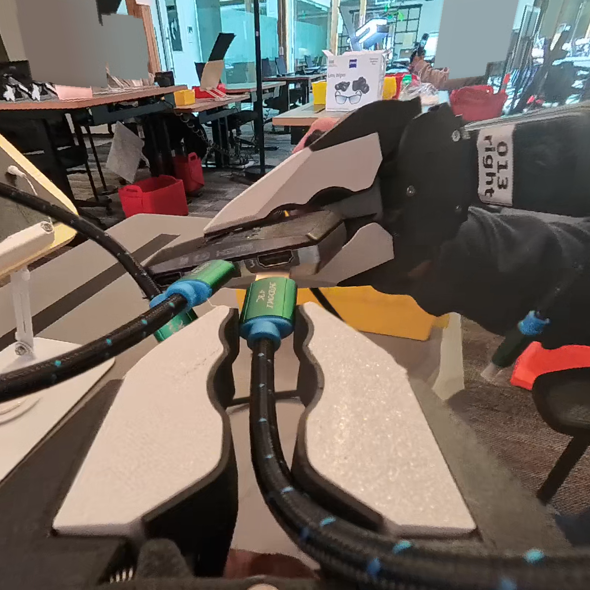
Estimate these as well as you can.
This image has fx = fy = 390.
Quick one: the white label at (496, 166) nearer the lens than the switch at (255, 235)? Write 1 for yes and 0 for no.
0
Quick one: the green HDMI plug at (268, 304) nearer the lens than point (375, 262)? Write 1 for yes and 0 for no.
1
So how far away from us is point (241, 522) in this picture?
Roughly 298 millimetres from the viewpoint.
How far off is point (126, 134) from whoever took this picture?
Its depth is about 3495 millimetres.
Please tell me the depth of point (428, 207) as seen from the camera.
About 238 millimetres.
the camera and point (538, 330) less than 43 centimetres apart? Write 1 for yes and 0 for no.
1
